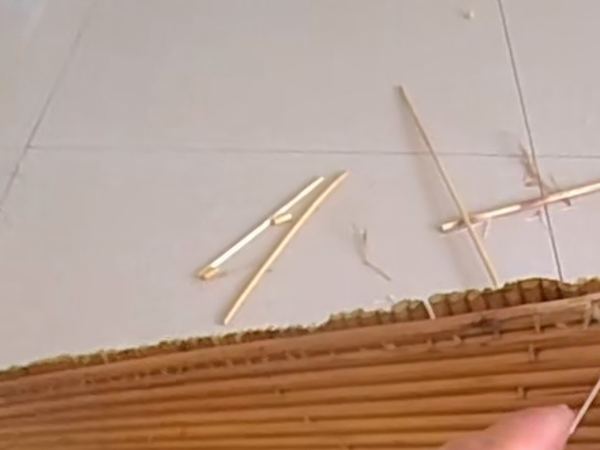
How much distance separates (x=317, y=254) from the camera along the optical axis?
1.07 m

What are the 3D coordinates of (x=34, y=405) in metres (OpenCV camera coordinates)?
(-0.141, 0.097, 0.430)

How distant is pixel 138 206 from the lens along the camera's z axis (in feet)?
3.67

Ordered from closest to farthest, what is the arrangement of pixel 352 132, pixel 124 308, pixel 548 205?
pixel 124 308 → pixel 548 205 → pixel 352 132

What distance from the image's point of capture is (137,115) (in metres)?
1.30

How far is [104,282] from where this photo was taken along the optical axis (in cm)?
101.7

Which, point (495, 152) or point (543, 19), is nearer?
point (495, 152)

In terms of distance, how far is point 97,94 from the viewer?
1.31m

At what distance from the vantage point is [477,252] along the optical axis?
1.05 meters

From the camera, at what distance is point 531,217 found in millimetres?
1108

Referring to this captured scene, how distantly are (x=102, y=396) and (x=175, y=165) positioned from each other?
2.788 ft

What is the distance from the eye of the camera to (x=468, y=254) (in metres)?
1.05

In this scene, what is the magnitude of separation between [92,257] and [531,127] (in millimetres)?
696

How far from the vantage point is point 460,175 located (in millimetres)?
1160

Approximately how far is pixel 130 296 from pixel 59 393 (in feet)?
1.99

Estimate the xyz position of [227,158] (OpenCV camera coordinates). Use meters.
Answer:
(-0.112, -0.101, 1.220)

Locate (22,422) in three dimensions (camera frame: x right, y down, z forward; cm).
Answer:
(-15.6, 11.1, 45.2)

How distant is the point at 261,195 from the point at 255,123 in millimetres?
185

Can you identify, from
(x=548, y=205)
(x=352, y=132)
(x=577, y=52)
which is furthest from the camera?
(x=577, y=52)

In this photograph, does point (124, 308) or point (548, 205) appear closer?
point (124, 308)

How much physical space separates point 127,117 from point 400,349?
1.10 metres

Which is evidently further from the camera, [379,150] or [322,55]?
[322,55]

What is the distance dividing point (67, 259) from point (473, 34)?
0.82 m
